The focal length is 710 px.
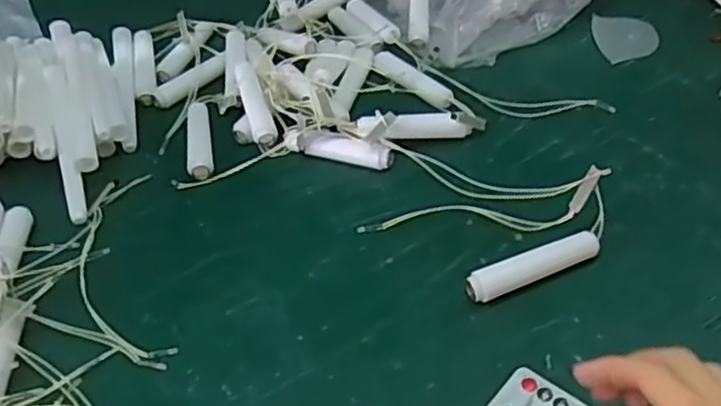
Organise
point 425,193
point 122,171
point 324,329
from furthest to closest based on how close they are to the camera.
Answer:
point 122,171 → point 425,193 → point 324,329

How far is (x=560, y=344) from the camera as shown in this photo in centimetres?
41.5

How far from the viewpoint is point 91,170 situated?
0.568m

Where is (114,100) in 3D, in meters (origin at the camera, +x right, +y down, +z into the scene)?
(-0.215, -0.089, 0.627)

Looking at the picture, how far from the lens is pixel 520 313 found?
0.437m

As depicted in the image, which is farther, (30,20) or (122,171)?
(30,20)

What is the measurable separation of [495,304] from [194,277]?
0.206 metres

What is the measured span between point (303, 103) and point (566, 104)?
0.217m

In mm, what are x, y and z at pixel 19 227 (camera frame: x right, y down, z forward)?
(-253, 18, 540)

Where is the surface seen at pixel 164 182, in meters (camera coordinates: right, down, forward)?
(-0.155, -0.016, 0.569)

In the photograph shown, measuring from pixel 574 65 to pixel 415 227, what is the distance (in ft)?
0.807

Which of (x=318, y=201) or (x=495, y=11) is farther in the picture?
(x=495, y=11)

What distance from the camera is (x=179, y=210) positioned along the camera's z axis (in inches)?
21.61

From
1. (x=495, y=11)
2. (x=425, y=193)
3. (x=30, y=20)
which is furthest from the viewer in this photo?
(x=30, y=20)

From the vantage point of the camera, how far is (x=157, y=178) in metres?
0.574

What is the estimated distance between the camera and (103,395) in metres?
0.434

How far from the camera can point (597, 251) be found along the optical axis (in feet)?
1.493

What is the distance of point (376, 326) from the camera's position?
0.445 metres

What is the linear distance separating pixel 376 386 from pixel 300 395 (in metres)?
0.044

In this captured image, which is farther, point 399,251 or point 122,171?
point 122,171

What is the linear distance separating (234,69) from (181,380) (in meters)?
0.288

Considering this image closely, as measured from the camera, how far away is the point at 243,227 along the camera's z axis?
20.59 inches
